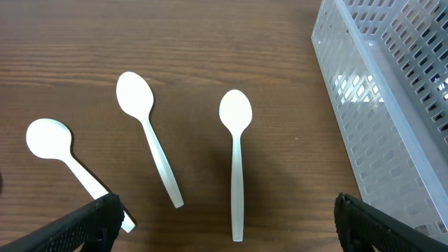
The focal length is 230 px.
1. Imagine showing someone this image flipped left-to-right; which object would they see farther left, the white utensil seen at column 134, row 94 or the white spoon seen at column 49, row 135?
The white utensil.
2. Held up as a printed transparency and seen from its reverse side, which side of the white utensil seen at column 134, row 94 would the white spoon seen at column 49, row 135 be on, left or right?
Right.
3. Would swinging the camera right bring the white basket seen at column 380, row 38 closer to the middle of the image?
Yes.
